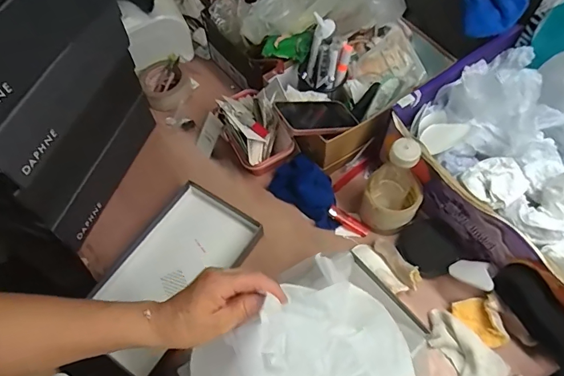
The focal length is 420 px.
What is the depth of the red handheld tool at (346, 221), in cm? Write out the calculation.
Edges: (328, 210), (369, 234)
Actual size parallel to the image plane ≈ 7.9 cm
Size in the image = √((369 - 328)² + (234 - 210)²) = 48 px
Depth = focal length · actual size / size in the image = 420 · 7.9 / 48 = 69.1 cm
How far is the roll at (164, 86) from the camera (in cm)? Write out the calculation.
Edges: (155, 63), (177, 110)
Actual size parallel to the image plane ≈ 10.6 cm
Size in the image = √((177 - 155)² + (110 - 63)²) = 52 px
Depth = focal length · actual size / size in the image = 420 · 10.6 / 52 = 85.6 cm
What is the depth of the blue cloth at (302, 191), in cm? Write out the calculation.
Edges: (271, 178), (337, 225)
Actual size parallel to the image plane ≈ 14.0 cm
Size in the image = √((337 - 271)² + (225 - 178)²) = 81 px
Depth = focal length · actual size / size in the image = 420 · 14.0 / 81 = 72.6 cm
